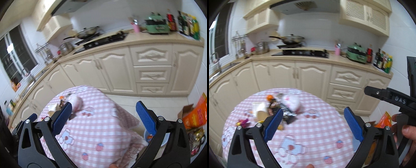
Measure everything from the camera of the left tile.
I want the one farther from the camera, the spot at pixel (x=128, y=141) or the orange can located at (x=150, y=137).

I'd go with the orange can located at (x=150, y=137).

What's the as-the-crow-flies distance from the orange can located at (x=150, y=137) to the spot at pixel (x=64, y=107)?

Roughly 887mm.

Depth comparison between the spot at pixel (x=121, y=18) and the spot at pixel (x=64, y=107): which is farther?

The spot at pixel (x=121, y=18) is more distant.

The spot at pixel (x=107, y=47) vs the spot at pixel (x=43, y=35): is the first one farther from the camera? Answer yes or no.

No.

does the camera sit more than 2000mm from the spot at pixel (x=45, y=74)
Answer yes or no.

No.

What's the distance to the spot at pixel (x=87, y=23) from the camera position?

About 1124mm from the camera.

